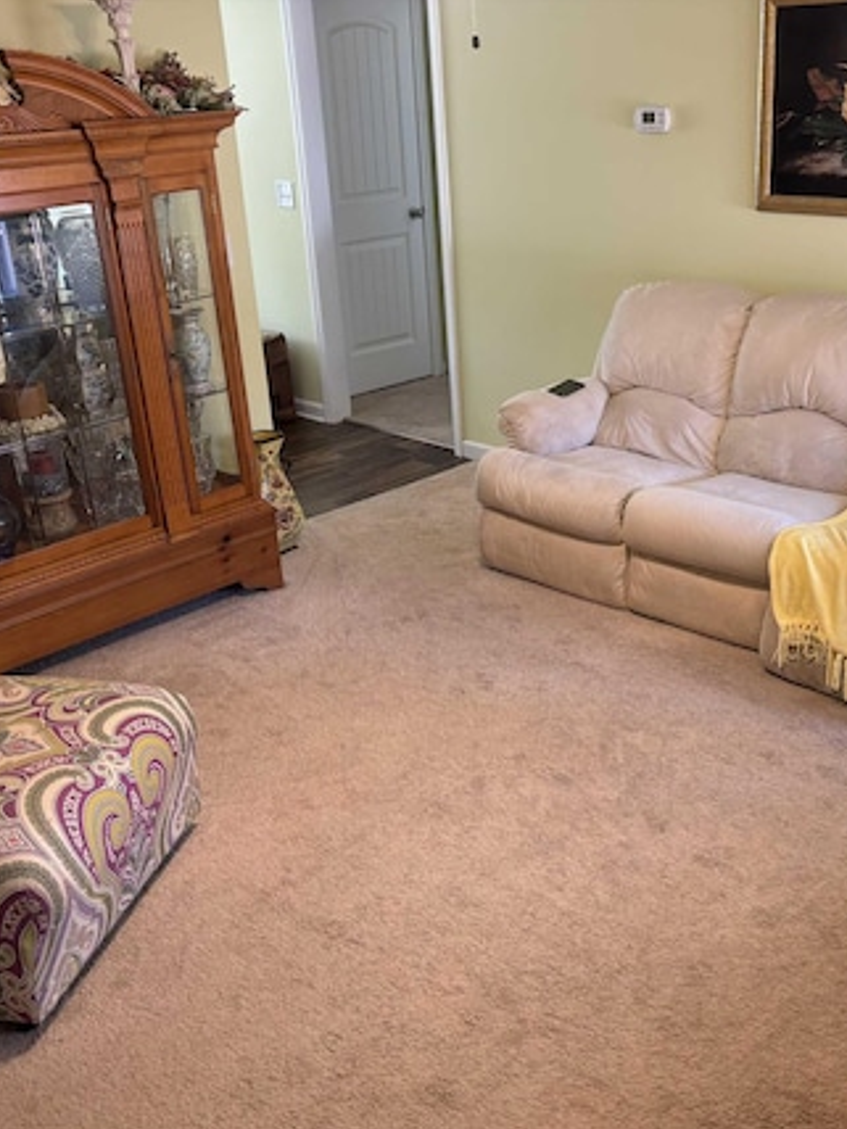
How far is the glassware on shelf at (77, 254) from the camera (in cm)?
369.5
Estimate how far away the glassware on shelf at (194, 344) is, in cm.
405.9
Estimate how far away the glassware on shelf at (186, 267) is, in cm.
395.5
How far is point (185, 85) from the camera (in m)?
3.81
